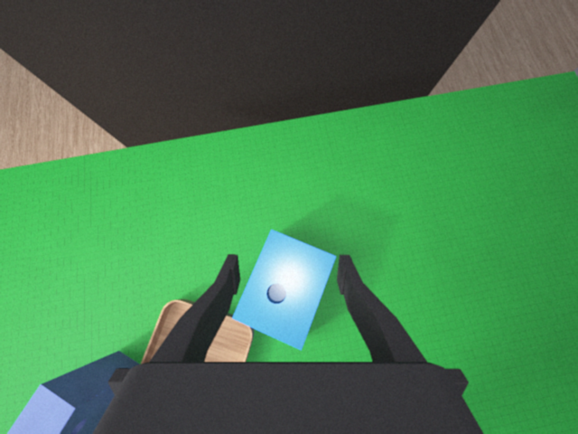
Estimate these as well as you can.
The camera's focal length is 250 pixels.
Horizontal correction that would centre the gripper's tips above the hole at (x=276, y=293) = 1.2 in
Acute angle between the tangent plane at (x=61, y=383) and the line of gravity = 0 degrees
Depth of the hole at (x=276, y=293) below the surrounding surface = 1.3 in
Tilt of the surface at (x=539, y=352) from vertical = 90 degrees
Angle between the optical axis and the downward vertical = 13 degrees
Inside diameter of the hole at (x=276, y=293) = 1.0 in
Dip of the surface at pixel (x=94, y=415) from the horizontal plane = 90 degrees
